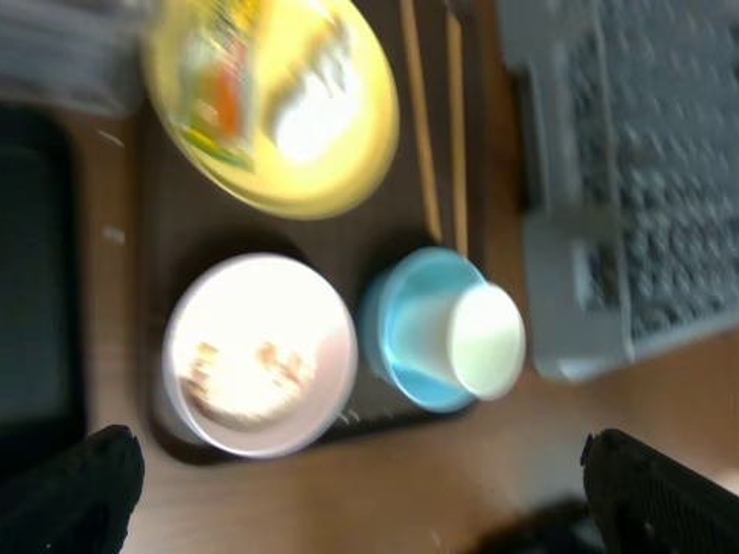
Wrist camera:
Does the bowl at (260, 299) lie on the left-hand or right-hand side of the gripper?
left
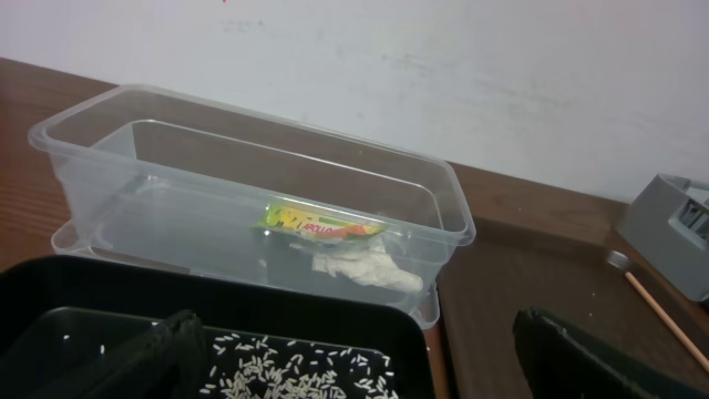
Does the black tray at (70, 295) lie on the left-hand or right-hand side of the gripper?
left
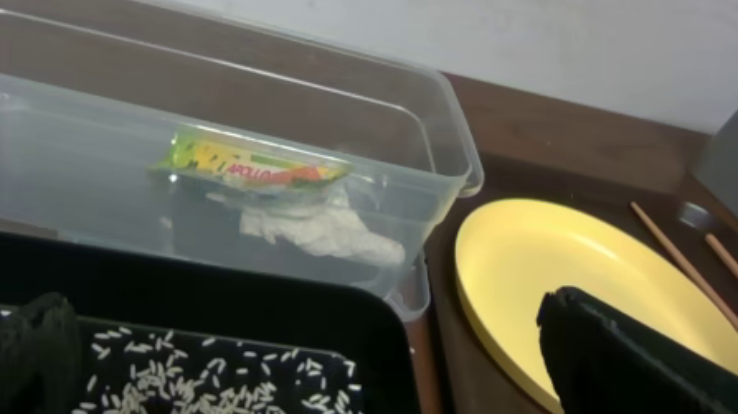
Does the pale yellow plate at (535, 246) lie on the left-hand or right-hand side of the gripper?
right
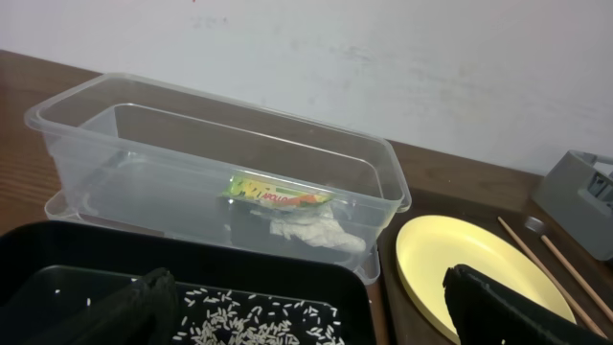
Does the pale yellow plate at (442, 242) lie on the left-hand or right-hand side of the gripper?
right
